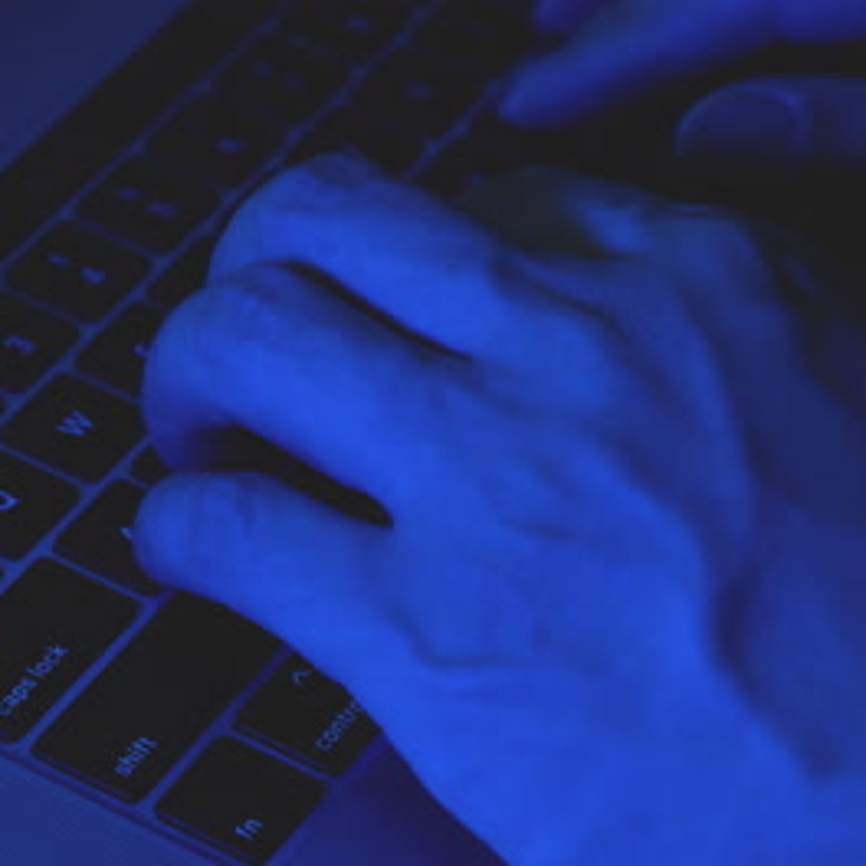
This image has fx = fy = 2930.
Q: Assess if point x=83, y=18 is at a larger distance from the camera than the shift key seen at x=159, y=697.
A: yes
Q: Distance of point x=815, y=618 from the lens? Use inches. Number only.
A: 17.5
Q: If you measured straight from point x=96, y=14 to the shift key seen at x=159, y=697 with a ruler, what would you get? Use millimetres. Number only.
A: 170
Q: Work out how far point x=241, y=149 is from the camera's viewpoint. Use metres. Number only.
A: 0.564
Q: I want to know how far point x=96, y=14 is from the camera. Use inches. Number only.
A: 23.0
